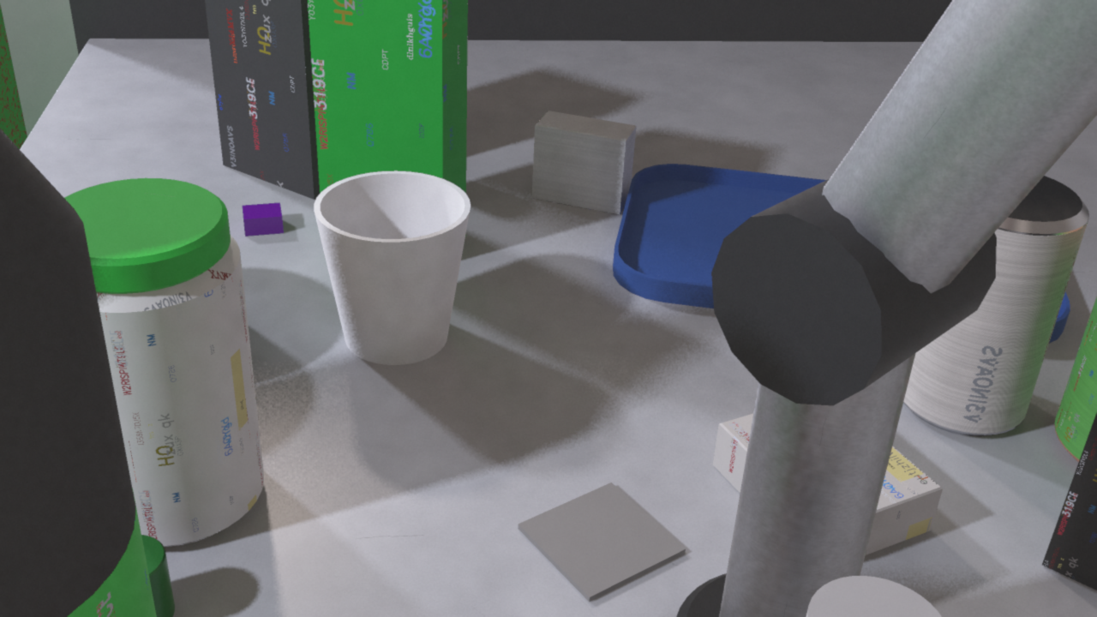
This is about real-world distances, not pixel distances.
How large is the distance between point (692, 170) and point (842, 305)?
513 mm

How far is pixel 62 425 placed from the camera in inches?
9.88

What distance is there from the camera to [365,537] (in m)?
0.52

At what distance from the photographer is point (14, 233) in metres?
0.23

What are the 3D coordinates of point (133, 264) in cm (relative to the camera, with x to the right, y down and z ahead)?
(-15.1, -1.6, 43.1)

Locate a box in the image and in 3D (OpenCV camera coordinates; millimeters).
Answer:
(583, 162), at (23, -95, 774)

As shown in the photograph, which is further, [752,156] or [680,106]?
[680,106]

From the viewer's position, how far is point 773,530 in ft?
1.26

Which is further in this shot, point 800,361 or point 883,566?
point 883,566

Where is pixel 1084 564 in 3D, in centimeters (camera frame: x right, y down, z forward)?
(22.9, 10.9, 50.6)

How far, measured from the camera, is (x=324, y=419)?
586 mm

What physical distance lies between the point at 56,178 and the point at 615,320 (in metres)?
0.40

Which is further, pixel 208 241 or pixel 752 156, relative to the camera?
pixel 752 156

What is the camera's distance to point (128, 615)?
293mm

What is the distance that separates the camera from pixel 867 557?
0.52 metres

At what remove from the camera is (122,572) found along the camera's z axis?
0.940 ft

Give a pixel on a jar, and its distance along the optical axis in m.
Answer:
[176, 352], 0.453 m

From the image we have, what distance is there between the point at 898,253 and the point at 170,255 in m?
0.26

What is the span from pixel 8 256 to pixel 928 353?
46.1 centimetres
